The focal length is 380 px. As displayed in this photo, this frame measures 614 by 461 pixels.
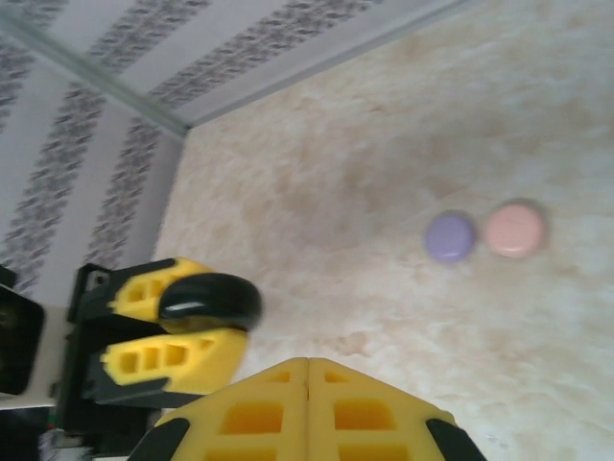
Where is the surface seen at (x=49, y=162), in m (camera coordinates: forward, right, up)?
(0.714, -0.493, 0.137)

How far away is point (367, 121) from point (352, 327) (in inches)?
10.98

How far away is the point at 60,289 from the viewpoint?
715mm

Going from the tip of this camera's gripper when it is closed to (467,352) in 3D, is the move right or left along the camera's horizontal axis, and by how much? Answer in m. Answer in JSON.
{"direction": "right", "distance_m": 0.146}

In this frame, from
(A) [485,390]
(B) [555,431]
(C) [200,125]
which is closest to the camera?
(B) [555,431]

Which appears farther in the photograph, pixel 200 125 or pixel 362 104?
pixel 200 125

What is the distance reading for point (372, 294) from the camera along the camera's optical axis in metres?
0.42

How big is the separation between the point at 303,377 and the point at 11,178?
802 mm

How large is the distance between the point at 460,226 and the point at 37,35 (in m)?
0.81

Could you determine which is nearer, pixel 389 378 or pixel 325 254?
pixel 389 378

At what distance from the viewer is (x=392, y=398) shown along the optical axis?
0.07 m

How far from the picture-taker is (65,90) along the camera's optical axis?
2.437 ft

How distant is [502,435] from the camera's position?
0.30 metres

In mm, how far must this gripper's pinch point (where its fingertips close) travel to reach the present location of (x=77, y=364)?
147

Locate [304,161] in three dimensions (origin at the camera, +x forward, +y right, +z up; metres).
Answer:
(0.576, -0.004, 0.111)

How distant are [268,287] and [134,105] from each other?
574mm

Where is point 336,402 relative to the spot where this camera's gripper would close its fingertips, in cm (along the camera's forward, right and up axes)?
(-2.3, 0.5, 0.4)

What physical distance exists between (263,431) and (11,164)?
809 mm

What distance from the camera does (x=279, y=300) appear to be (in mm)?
514

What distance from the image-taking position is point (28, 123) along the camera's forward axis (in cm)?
69.2

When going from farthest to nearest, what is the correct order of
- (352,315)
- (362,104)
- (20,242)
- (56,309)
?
1. (20,242)
2. (362,104)
3. (352,315)
4. (56,309)

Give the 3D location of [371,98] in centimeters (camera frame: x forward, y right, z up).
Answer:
(52.9, 9.1, 19.1)

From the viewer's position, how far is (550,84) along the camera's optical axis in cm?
37.5

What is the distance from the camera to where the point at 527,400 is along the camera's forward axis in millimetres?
302

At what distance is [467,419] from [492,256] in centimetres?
14.7

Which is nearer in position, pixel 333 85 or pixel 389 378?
pixel 389 378

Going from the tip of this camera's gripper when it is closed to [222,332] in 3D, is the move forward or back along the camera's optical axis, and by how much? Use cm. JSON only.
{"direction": "forward", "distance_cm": 7.8}
